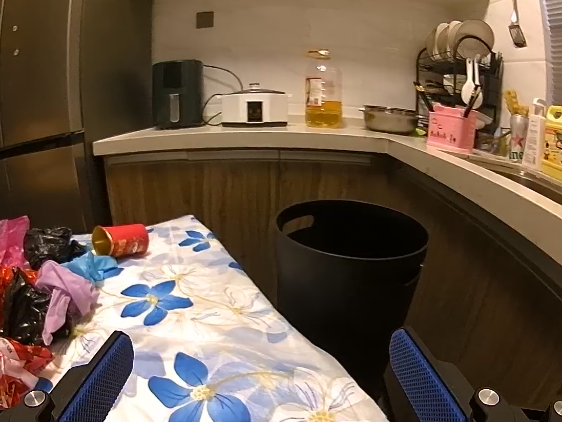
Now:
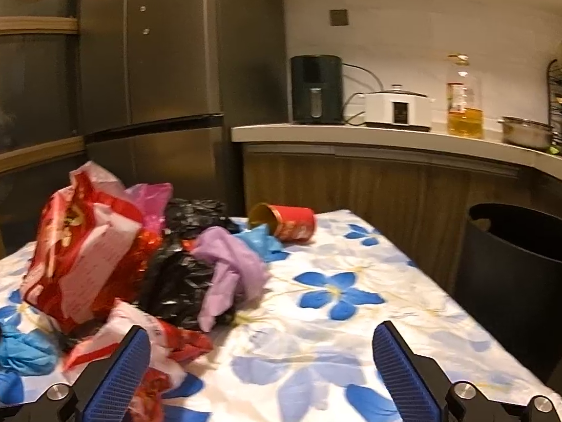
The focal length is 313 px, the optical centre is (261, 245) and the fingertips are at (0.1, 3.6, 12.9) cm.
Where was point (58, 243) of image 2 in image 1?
out of view
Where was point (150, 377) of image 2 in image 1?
[6, 381]
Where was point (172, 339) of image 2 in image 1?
[21, 353]
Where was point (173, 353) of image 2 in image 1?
[26, 364]
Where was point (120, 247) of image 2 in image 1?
out of view
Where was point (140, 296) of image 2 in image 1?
[4, 323]
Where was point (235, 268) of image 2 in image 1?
[66, 293]
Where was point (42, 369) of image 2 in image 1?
out of view
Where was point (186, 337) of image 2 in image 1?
[31, 351]
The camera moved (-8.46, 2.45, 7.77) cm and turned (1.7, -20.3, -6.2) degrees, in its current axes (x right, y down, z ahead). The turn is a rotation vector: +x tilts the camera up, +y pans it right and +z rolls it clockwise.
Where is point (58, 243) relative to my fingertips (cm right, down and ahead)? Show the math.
Match in image 1: out of view, so can't triangulate
Depth ≈ 22.0 cm
Right of the camera ≈ -16.9 cm
Down from the camera ≈ -0.2 cm
From the fingertips = (right, down, depth) - fingertips = (-16.9, -0.2, 22.0) - (0.1, 3.6, 12.9) = (-17.0, -3.8, 9.1) cm
Between the fingers? no
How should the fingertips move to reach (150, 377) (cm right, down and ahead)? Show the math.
Match in image 1: (6, 381)
Lens distortion: too large to triangulate
Depth ≈ 15.5 cm
Right of the camera ≈ -6.2 cm
Down from the camera ≈ 7.3 cm
From the fingertips = (right, down, depth) - fingertips = (-6.2, 7.3, 15.5) - (0.1, 3.6, 12.9) = (-6.3, 3.7, 2.6) cm
Between the fingers? no
